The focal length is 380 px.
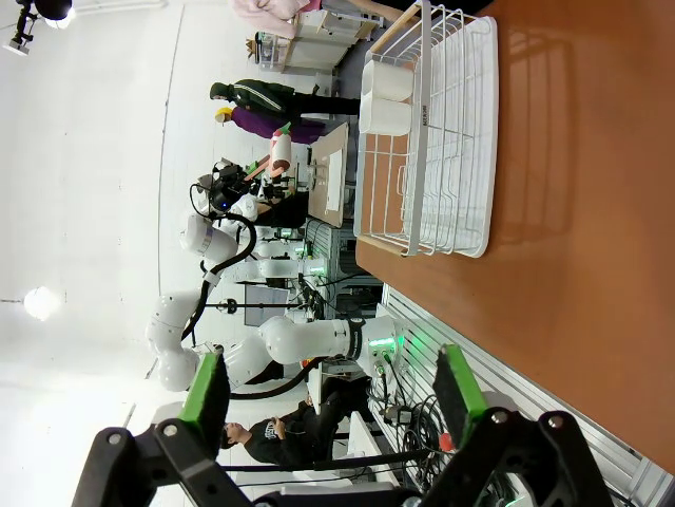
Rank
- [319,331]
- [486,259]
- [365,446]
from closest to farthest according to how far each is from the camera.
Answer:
[486,259] < [319,331] < [365,446]

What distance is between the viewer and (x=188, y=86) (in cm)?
330.7

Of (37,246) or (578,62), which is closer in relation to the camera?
(578,62)

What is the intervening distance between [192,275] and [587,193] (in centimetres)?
368.7

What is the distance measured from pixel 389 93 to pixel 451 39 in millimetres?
174

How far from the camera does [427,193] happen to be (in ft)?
2.741

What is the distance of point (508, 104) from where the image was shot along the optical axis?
1.780 feet

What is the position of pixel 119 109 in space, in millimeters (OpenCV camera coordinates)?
(-2166, -1502, 3148)

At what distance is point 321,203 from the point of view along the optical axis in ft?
8.572

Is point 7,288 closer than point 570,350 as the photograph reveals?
No

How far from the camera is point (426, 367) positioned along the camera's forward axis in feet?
3.146

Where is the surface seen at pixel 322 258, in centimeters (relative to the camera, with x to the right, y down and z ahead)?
(-9.9, -1.7, 236.0)

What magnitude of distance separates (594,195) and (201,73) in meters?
3.823

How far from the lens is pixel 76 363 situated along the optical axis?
3.141 m

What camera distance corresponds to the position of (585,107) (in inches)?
15.05

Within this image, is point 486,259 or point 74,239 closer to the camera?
point 486,259

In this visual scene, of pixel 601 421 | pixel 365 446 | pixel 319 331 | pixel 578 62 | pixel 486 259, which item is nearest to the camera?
pixel 601 421

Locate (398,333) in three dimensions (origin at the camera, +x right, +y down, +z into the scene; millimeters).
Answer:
(182, 219, 1139)

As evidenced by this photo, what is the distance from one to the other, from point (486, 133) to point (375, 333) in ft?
2.313

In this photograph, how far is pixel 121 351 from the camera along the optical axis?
348.1 cm

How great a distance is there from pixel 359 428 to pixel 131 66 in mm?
3796

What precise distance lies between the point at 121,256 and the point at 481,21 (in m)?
3.751

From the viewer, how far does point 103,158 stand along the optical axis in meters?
3.189
